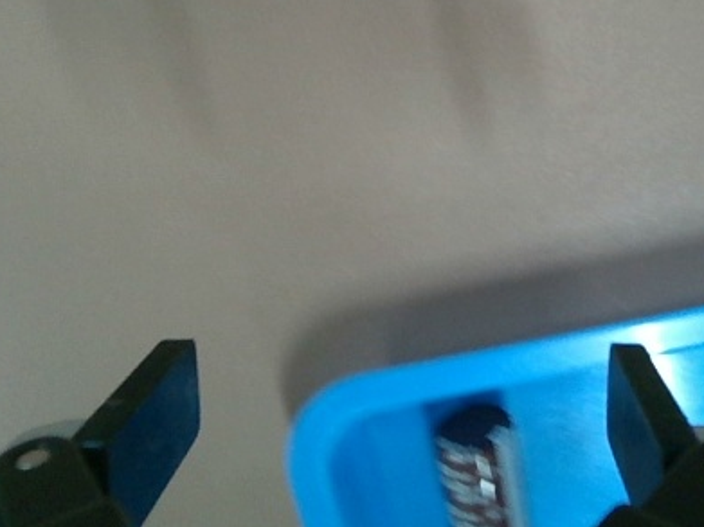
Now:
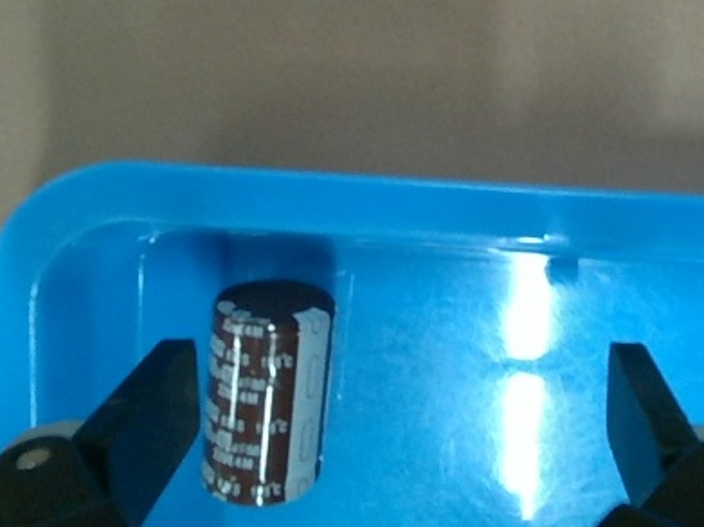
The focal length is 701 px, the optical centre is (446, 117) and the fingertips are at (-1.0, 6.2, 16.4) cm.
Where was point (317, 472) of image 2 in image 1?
out of view
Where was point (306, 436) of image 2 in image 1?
[525, 514]
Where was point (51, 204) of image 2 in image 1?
[309, 419]
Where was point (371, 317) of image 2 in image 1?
[539, 422]
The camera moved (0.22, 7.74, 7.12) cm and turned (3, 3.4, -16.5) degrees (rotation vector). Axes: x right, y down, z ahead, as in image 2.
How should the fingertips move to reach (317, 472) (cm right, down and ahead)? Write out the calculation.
In image 1: out of view, so can't triangulate
Estimated depth ~ 17.4 cm
Right of the camera = (x - centre x) * depth / focal length = (317 - 446) * 17.4 / 701 = -3.2 cm
Down from the camera = (y - centre y) * depth / focal length = (472 - 117) * 17.4 / 701 = 8.8 cm
From the fingertips = (right, down, depth) - fingertips = (-3.2, 8.8, 17.4) - (-1.0, 6.2, 16.4) = (-2.2, 2.6, 1.0) cm
Between the fingers? no
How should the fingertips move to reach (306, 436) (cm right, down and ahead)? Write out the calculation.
In image 1: (525, 514)
Lens distortion: small
With the camera's turn undone = (525, 514) rotated by (-3, -3.4, 16.5) degrees = (361, 564)
Disparity in y = 564 - 436 = 128 px
Pixels from centre = 564 - 117 = 447 px
Depth = (focal length * move down - pixels from centre * move ahead) / disparity = (701 * 7.74 - 447 * 7.12) / 128 = (5425.74 - 3182.64) / 128 = 2243.1 / 128 = 17.5 cm
Right of the camera = (x - centre x) * depth / focal length = (306 - 446) * 17.5 / 701 = -3.5 cm
Down from the camera = (y - centre y) * depth / focal length = (436 - 117) * 17.5 / 701 = 8.0 cm
From the fingertips = (right, down, depth) - fingertips = (-3.5, 8.0, 17.5) - (-1.0, 6.2, 16.4) = (-2.5, 1.8, 1.1) cm
Between the fingers? no
